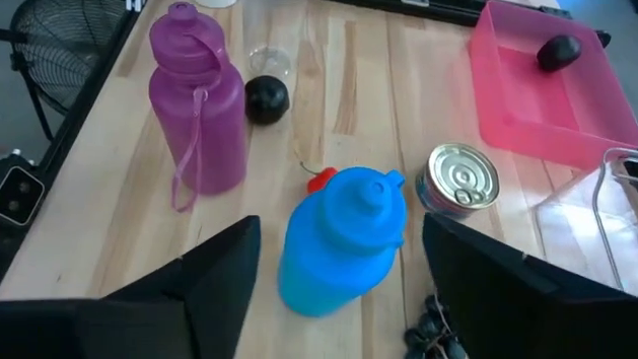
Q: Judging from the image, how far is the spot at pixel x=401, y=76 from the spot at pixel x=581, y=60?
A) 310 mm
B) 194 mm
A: A
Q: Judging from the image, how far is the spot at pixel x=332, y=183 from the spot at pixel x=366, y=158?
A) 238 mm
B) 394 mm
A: A
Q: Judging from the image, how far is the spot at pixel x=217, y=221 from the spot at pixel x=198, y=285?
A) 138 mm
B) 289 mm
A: B
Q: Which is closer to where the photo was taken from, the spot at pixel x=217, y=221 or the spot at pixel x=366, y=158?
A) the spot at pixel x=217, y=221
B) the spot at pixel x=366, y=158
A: A
